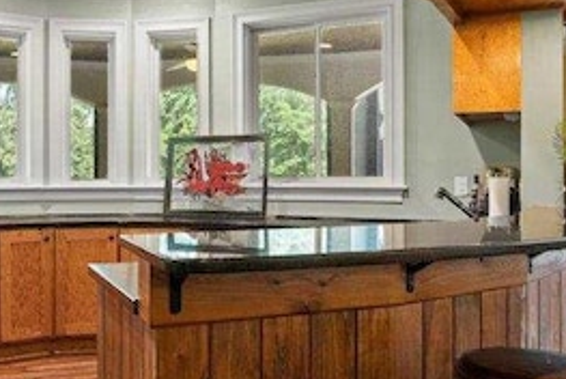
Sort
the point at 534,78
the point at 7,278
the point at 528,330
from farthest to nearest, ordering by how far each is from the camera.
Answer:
the point at 7,278 > the point at 534,78 > the point at 528,330

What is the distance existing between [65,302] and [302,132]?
2053 mm

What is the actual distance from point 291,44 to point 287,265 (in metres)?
3.55

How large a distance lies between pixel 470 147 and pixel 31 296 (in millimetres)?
2924

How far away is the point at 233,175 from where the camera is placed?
3.26 metres

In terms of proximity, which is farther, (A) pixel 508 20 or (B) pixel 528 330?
(A) pixel 508 20

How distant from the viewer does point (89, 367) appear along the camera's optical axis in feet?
14.0

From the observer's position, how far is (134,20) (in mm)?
5116

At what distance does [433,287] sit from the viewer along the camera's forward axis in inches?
85.1

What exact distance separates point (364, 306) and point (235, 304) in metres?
0.42

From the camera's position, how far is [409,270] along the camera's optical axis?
6.85 ft

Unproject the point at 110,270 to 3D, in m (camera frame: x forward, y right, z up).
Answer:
(2.28, -0.60, -0.28)

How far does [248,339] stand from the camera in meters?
1.83

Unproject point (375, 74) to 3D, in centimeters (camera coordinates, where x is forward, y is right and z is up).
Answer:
(480, 61, 80)

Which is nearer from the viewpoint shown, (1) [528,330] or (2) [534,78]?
(1) [528,330]

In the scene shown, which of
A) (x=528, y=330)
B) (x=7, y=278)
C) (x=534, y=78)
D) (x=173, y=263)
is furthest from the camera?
(x=7, y=278)

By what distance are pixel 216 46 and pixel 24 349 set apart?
2552 millimetres

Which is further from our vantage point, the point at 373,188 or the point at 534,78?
the point at 373,188

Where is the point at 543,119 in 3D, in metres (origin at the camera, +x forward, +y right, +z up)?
(3.57, 1.27, 0.35)

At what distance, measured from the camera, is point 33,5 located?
4.90 metres

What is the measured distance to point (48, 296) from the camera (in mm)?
4406

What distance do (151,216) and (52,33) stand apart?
164cm

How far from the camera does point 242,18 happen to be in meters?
4.96
